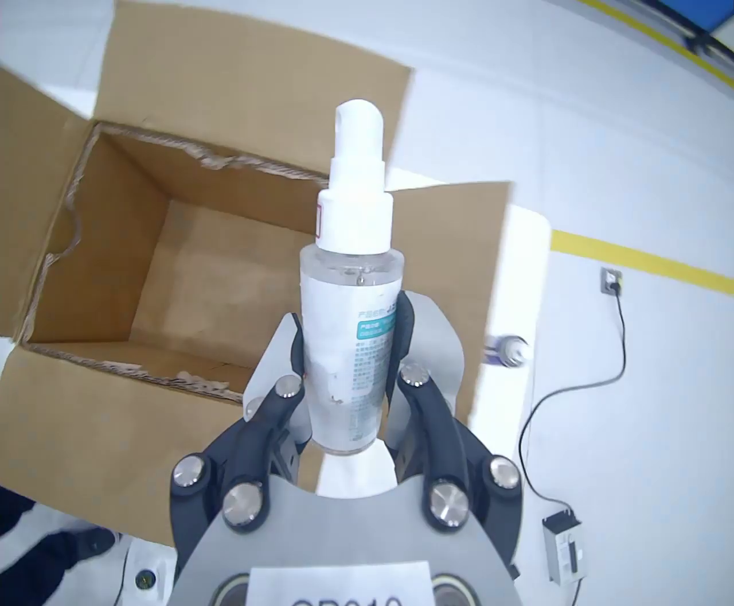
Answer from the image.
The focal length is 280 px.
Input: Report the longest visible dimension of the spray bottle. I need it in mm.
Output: 131 millimetres.
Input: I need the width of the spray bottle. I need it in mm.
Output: 35 millimetres.
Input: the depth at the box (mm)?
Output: 308 millimetres.
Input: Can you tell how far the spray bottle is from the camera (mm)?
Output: 86 millimetres.
